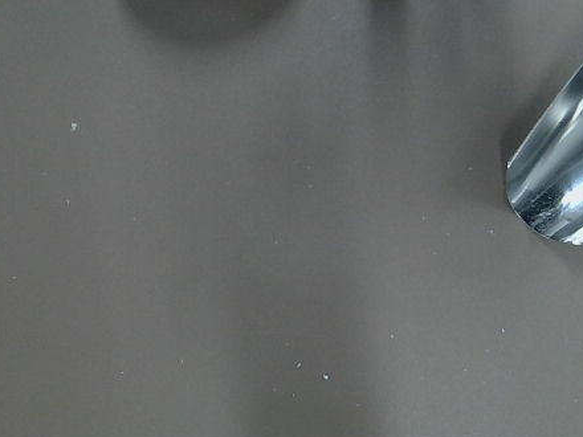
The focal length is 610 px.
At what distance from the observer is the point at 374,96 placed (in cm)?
40.8

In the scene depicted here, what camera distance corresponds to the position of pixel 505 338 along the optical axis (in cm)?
38.2

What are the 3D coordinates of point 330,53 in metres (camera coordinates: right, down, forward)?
(0.027, -0.111, 0.416)

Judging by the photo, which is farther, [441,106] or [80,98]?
[80,98]

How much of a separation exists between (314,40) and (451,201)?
5.61 inches

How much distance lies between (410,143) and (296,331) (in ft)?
0.479

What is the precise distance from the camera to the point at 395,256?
1.308ft

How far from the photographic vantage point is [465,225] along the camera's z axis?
1.285 ft

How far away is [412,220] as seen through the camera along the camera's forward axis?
39.8 centimetres

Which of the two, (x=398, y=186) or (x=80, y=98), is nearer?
(x=398, y=186)

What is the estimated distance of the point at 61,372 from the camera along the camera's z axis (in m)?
0.435

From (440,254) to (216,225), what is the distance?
0.498ft

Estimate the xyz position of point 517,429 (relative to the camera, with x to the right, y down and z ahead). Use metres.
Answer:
(0.143, 0.134, 0.377)

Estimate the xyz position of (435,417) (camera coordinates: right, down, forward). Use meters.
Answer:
(0.093, 0.129, 0.387)

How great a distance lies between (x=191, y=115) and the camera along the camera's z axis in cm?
43.0

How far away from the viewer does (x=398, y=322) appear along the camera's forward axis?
39.5 cm

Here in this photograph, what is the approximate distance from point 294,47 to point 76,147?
0.169 meters

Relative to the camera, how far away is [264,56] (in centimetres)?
42.4

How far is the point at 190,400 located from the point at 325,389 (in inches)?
3.67

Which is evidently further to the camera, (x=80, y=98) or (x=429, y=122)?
(x=80, y=98)

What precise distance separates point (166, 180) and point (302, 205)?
0.097 m
